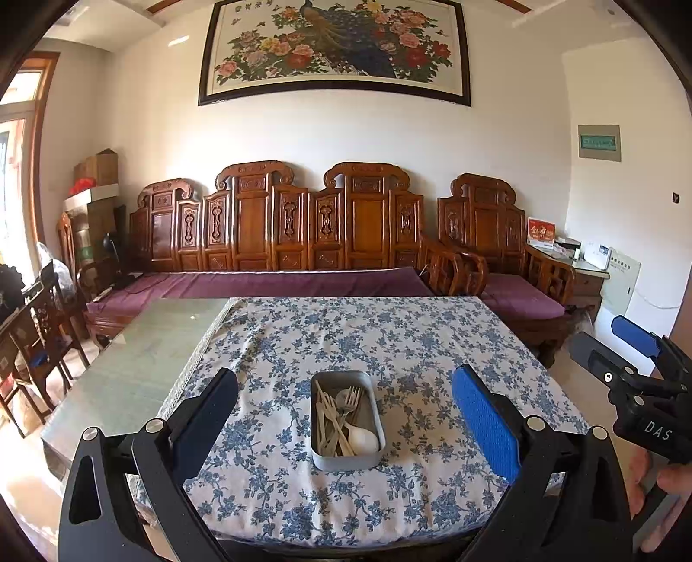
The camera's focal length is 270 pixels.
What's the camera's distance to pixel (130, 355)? Roughly 60cm.
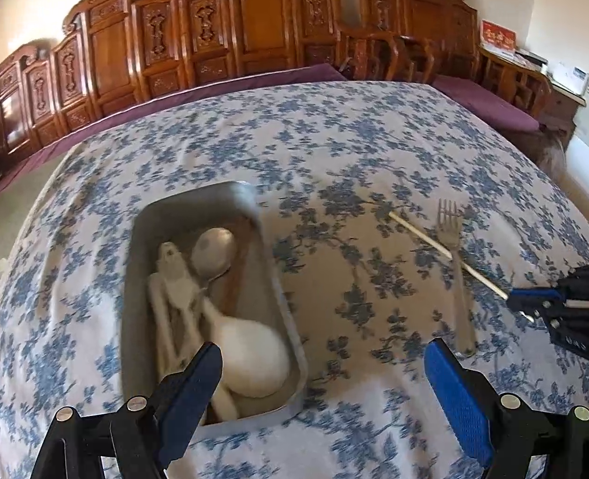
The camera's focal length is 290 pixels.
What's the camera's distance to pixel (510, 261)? Roughly 25cm.
